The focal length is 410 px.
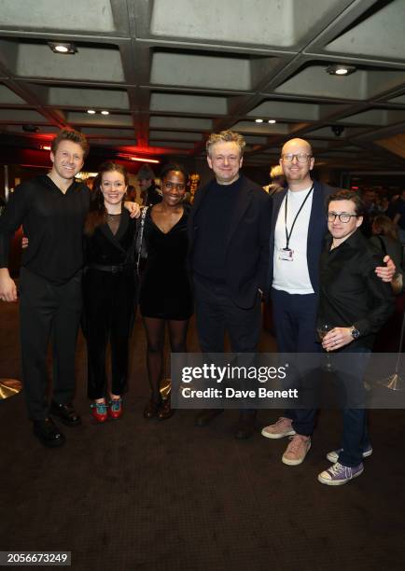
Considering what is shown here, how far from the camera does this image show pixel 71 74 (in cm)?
463

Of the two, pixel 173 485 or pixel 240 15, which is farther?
pixel 240 15

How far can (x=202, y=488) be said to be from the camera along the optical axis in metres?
2.24

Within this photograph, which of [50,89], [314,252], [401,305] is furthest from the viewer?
[50,89]

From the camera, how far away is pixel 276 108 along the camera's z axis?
6.58 m

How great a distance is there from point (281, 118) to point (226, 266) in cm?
497

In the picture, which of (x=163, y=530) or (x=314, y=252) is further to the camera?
(x=314, y=252)

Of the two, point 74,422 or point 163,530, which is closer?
point 163,530

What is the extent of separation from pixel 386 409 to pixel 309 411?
3.54 feet

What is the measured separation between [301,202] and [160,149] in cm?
1031

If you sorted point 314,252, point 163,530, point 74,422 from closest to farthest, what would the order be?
point 163,530, point 314,252, point 74,422

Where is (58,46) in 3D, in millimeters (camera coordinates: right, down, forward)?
(-1365, -2267, 3859)

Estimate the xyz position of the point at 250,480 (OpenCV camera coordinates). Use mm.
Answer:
(274, 1110, 2324)

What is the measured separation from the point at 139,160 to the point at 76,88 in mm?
5869

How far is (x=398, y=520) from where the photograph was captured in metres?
2.03

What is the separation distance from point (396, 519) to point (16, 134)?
32.5ft

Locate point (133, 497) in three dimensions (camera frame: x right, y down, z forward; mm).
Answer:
(-361, 1116, 2143)

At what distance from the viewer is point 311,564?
176 centimetres

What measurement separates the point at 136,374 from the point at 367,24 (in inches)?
145

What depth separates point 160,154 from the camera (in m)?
12.6

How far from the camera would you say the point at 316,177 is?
16.4m

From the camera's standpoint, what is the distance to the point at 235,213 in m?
2.53

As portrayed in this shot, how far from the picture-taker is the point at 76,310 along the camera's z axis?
270 centimetres
